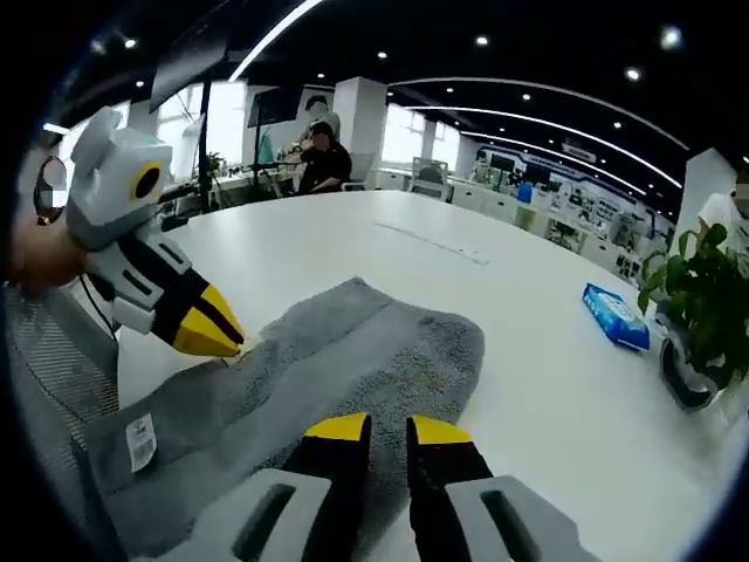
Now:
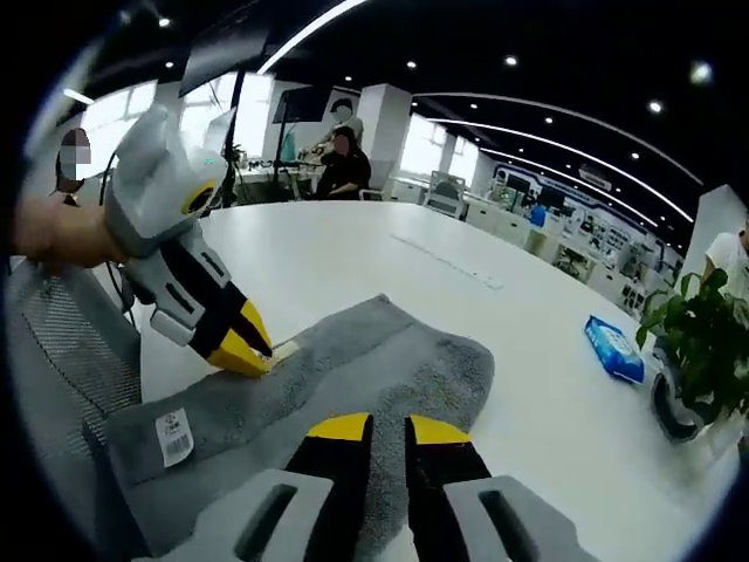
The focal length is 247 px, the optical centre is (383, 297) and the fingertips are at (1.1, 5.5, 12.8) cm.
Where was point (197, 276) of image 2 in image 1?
[155, 265]
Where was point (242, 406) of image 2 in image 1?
[206, 405]
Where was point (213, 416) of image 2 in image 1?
[177, 417]
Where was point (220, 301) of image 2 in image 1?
[180, 285]
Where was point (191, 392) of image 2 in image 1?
[158, 394]
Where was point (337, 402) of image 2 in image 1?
[303, 394]
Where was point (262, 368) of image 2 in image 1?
[234, 350]
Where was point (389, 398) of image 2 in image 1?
[360, 387]
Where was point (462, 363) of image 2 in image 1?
[448, 341]
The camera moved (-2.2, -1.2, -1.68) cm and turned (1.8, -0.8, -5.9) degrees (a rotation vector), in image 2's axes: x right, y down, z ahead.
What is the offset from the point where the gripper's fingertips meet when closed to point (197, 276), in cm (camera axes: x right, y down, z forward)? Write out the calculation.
In image 1: (155, 265)
Lens distortion: too large to triangulate
Depth by eye ≈ 14.2 cm
Right of the camera ≈ -13.5 cm
Down from the camera ≈ -1.5 cm
Offset = (right, down, depth) - fingertips = (-13.5, -1.5, 14.2) - (1.1, 5.5, 12.8) = (-14.6, -7.0, 1.4) cm
Between the fingers? no
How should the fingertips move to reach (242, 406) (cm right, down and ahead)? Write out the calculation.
In image 1: (206, 405)
Lens distortion: too large to triangulate
Depth by eye ≈ 15.0 cm
Right of the camera ≈ -10.5 cm
Down from the camera ≈ 8.2 cm
Offset = (right, down, depth) - fingertips = (-10.5, 8.2, 15.0) - (1.1, 5.5, 12.8) = (-11.6, 2.7, 2.2) cm
Between the fingers? no
